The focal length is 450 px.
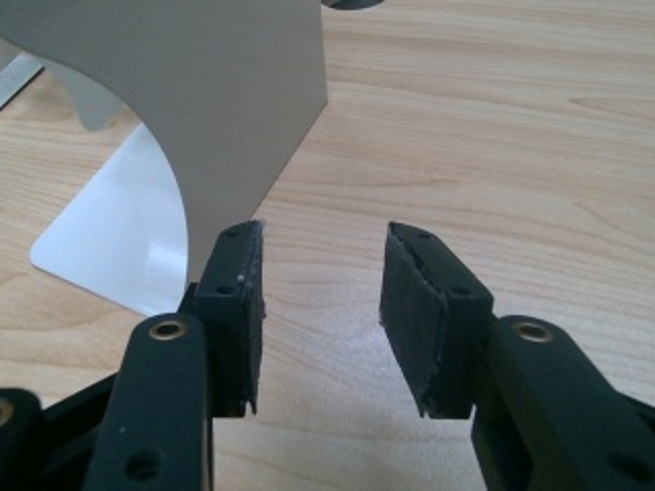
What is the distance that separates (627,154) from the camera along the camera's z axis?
19.2 centimetres

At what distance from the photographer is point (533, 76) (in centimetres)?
22.5

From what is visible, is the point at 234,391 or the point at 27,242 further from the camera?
the point at 27,242

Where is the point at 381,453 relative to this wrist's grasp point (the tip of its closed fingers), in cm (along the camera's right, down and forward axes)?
(1.7, 5.5, 2.0)

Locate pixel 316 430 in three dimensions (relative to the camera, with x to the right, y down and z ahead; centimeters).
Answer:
(-0.4, 5.7, 13.7)

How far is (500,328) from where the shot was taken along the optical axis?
0.074 metres

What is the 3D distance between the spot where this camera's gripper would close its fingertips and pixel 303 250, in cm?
6.4

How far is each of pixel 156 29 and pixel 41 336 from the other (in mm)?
122

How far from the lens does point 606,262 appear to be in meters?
0.164

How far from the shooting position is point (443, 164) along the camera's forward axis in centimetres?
19.6

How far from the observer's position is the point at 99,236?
18.7 centimetres

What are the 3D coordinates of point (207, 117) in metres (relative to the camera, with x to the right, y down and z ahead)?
(-0.040, -0.043, 0.145)

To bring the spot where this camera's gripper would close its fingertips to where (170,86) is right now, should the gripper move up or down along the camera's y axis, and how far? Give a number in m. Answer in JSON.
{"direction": "up", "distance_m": 0.053}

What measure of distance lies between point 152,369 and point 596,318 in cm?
14.5

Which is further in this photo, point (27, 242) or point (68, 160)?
point (68, 160)

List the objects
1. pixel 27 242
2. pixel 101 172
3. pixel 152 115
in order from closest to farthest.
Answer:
pixel 152 115, pixel 27 242, pixel 101 172

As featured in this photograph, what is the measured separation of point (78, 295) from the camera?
171 mm

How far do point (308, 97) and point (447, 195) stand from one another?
3.07 inches

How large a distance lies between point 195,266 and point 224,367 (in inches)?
3.59

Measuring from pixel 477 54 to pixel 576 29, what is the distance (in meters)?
0.053

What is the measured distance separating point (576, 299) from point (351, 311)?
7.5 cm

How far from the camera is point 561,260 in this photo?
0.543 ft

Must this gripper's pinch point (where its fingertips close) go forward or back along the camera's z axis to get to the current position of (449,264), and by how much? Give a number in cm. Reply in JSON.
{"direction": "back", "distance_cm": 2.8}

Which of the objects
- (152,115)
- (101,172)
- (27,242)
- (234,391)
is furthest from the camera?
(101,172)

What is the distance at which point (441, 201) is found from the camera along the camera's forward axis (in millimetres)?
185

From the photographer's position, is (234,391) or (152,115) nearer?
(234,391)

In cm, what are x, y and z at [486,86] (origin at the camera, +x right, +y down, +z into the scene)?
(7.6, -7.7, 22.3)
